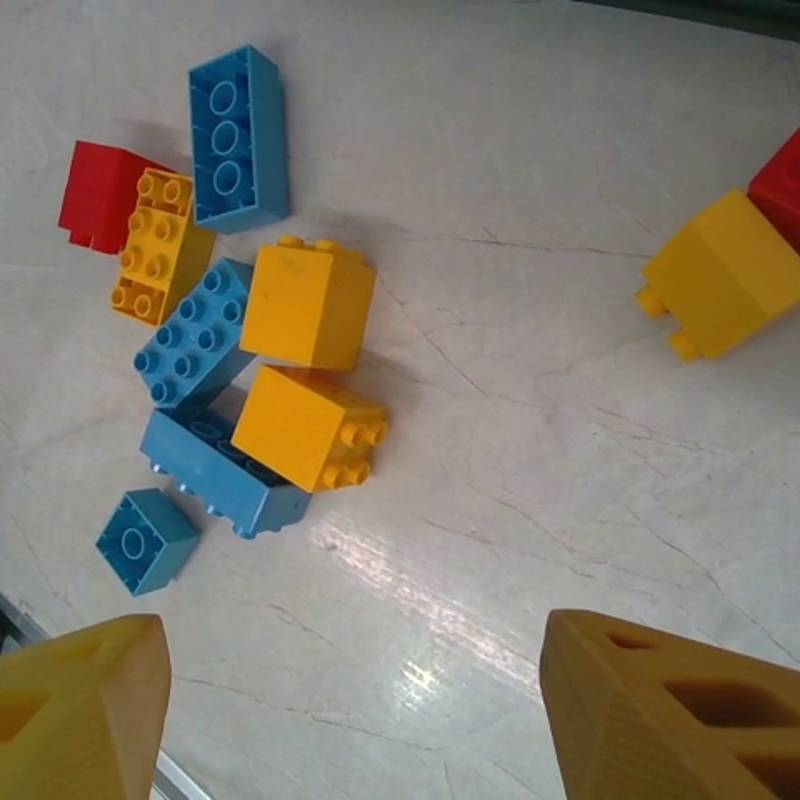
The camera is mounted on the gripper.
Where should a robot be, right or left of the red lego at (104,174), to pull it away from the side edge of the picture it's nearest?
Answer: right
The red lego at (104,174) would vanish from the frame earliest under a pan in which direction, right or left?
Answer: right
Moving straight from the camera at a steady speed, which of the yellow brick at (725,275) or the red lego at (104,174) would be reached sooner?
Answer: the yellow brick
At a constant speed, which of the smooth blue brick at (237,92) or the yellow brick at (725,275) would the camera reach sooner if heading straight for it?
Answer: the yellow brick
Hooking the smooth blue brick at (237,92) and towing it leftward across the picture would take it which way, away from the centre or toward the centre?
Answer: away from the centre
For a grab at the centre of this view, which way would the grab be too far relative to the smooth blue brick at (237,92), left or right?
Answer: right
